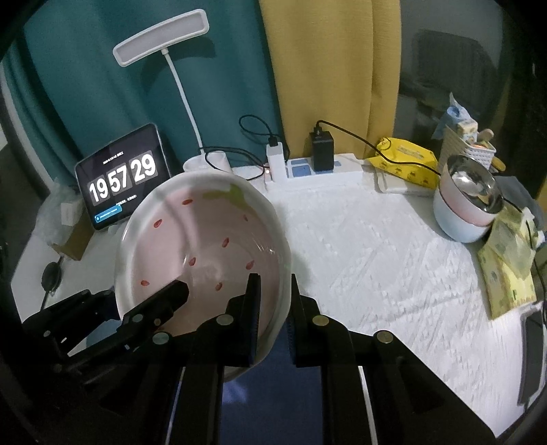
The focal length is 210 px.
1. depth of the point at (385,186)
about 34.1 centimeters
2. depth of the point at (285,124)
about 36.8 centimeters
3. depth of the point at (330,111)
about 33.0 centimeters
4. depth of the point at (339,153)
about 41.0 centimeters
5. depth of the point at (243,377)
about 19.9 centimeters
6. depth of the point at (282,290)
about 8.7 centimeters
